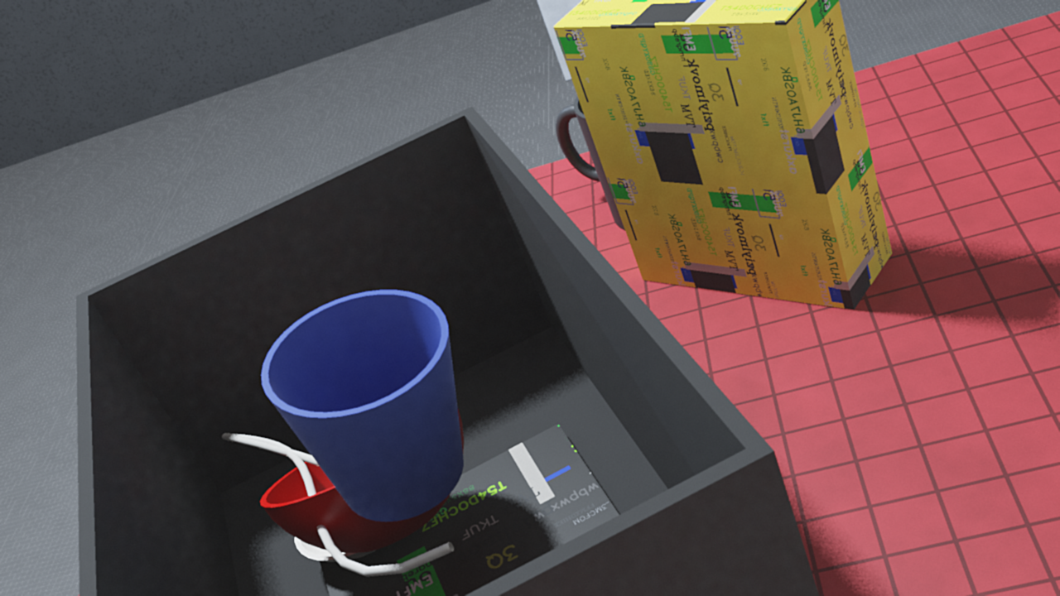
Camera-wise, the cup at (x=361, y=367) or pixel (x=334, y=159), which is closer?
cup at (x=361, y=367)
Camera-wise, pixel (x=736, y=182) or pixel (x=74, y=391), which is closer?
pixel (x=736, y=182)
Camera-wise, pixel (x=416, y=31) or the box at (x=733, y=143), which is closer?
box at (x=733, y=143)
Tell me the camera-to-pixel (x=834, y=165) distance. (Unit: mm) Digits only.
693
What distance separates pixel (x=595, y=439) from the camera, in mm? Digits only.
717
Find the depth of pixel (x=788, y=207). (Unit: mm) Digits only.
714
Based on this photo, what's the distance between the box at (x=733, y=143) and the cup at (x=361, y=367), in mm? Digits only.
266
